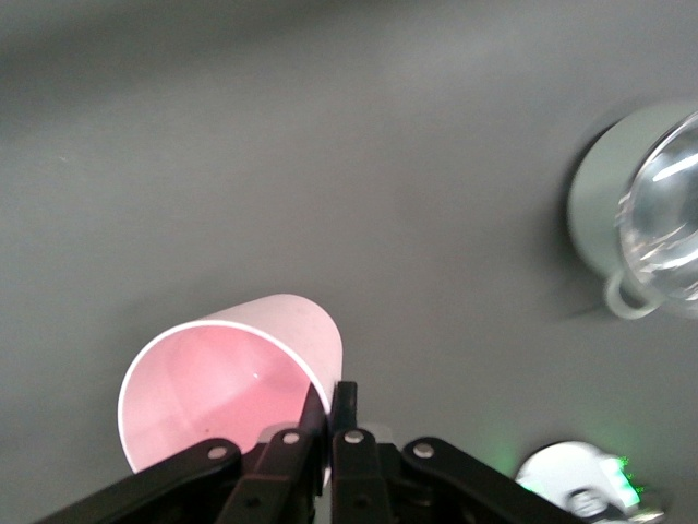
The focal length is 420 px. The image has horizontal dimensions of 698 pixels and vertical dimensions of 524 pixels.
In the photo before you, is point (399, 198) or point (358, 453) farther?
point (399, 198)

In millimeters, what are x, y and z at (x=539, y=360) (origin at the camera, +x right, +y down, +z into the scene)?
(295, 153, 661)

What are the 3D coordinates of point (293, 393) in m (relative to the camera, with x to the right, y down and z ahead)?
(-0.031, 0.069, 0.225)

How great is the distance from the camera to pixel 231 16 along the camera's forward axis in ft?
1.731

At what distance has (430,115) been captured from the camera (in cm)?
56.1

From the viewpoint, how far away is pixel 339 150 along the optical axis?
1.878 ft

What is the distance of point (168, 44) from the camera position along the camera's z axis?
1.756 ft

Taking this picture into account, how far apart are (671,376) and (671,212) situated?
28.6cm

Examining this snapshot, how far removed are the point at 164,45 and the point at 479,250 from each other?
0.505m

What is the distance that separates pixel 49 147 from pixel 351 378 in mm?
539

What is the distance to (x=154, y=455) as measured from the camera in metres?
0.161

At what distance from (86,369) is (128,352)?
75 mm

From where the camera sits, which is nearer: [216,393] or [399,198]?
[216,393]

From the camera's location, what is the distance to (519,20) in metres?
0.531

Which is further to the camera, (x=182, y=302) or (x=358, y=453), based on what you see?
(x=182, y=302)

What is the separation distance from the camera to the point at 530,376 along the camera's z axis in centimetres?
66.8

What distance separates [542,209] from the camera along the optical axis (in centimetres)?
59.6

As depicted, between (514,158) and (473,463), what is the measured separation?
0.545 m

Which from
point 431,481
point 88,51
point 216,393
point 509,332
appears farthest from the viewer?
point 509,332

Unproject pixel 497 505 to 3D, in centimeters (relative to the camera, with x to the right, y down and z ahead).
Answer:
(3.1, 5.2, 9.0)

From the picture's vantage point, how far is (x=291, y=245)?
0.607 m

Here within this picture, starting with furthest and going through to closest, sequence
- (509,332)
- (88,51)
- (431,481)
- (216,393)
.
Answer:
(509,332) → (88,51) → (216,393) → (431,481)

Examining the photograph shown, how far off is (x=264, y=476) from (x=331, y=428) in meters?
0.036
